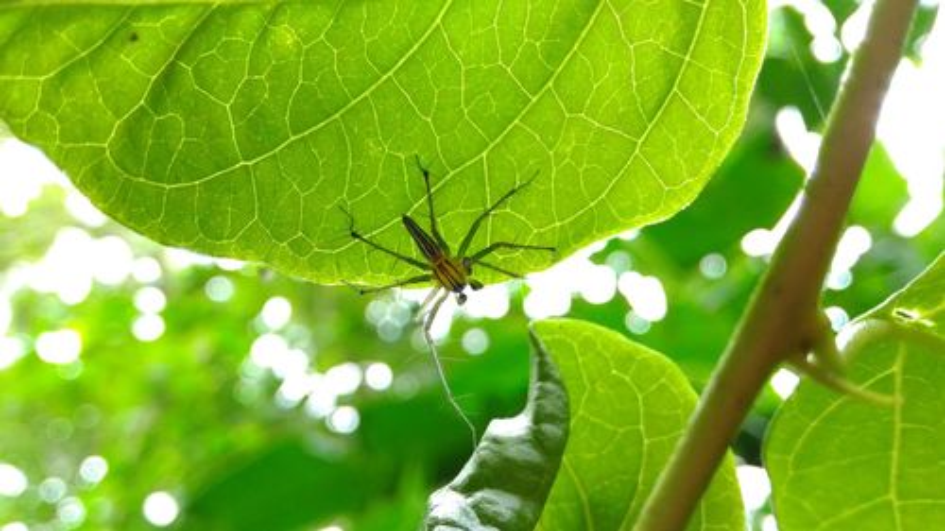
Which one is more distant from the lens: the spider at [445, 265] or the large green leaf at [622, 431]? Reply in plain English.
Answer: The spider is farther.
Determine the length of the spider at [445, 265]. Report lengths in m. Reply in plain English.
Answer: 0.028 m.
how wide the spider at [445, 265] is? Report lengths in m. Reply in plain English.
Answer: 0.020 m or so.
